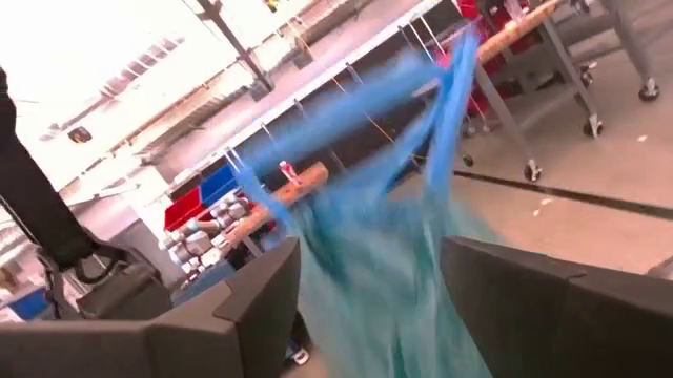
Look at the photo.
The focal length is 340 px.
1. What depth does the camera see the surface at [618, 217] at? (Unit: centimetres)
~170.8 cm
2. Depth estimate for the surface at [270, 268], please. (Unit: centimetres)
~8.3 cm
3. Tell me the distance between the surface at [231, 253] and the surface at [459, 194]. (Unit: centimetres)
~215.3 cm
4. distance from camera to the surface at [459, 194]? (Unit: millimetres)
~3259 mm
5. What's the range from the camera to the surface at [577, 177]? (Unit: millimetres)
~2233 mm
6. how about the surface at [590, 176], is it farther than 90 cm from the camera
Yes
